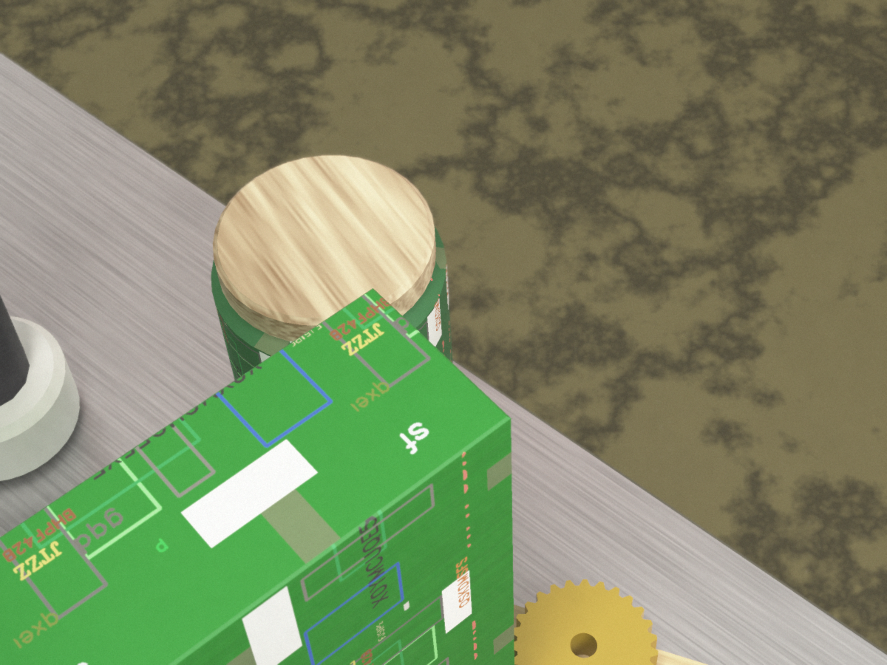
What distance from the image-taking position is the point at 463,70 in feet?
6.074

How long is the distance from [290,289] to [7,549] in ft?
0.588

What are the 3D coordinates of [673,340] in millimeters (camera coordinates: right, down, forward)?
(234, 8, 1605)

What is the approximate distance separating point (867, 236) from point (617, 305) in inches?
11.14

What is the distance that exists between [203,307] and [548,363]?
89.5cm

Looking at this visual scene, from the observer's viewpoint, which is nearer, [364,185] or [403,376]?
[403,376]

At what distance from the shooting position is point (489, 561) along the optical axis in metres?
0.475

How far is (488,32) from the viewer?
1.889m

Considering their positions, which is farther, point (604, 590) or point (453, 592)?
point (604, 590)

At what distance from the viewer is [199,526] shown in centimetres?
40.7

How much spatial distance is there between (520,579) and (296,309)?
0.522 feet

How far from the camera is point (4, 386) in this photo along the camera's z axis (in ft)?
2.131

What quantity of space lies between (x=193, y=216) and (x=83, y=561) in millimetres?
378

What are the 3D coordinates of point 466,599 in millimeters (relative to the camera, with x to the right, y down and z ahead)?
(7, 81, 481)

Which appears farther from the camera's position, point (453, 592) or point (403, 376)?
point (453, 592)

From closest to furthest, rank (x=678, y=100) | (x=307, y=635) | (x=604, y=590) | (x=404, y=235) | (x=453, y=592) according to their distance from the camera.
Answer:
(x=307, y=635)
(x=453, y=592)
(x=404, y=235)
(x=604, y=590)
(x=678, y=100)

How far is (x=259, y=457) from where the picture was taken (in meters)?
0.418

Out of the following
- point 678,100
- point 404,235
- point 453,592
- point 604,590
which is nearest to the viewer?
point 453,592

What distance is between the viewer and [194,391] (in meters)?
0.699

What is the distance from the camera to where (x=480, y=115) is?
1.806 metres

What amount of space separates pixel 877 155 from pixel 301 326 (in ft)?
4.324

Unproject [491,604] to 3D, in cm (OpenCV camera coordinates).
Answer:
(1.5, 8.6, 49.8)

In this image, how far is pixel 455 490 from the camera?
1.406 ft
